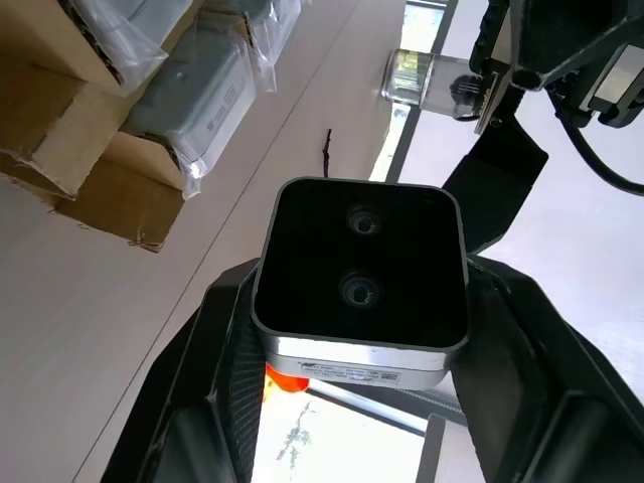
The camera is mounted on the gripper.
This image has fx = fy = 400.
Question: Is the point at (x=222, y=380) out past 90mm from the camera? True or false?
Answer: false

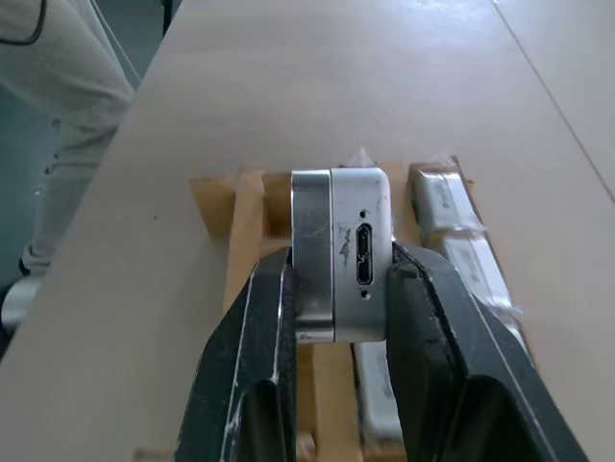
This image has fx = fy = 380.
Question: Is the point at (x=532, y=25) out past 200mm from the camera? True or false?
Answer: true

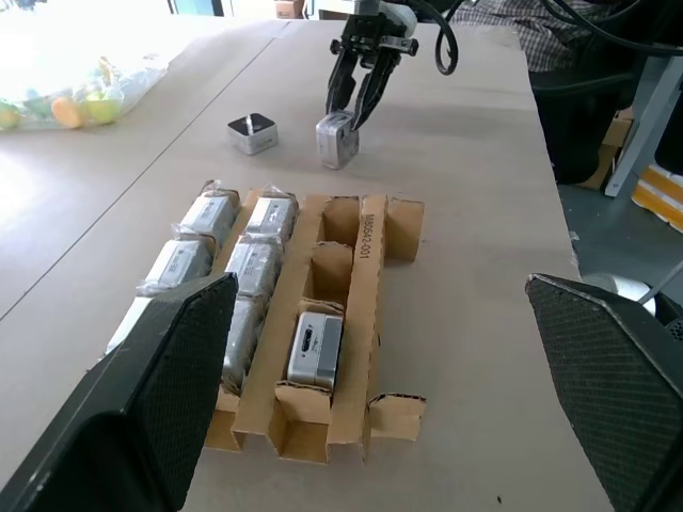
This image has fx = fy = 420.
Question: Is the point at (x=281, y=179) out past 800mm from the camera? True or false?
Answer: false

